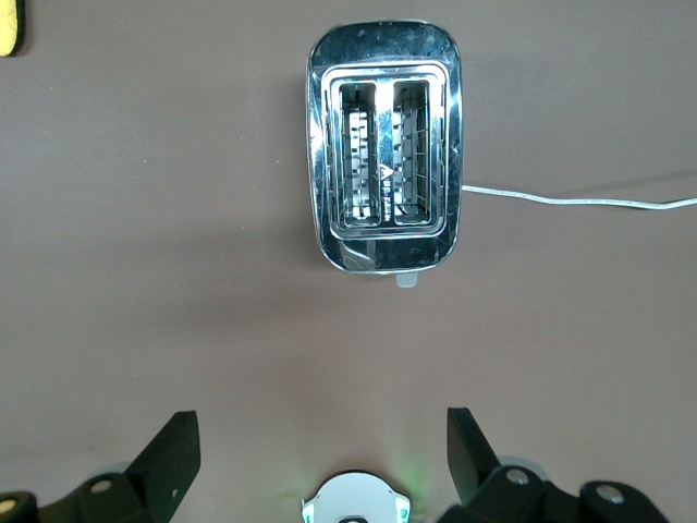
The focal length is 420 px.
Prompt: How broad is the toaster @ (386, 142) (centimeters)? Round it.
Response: 15 cm

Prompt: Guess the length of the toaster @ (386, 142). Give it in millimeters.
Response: 244 mm

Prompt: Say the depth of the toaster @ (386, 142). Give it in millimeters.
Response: 412 mm

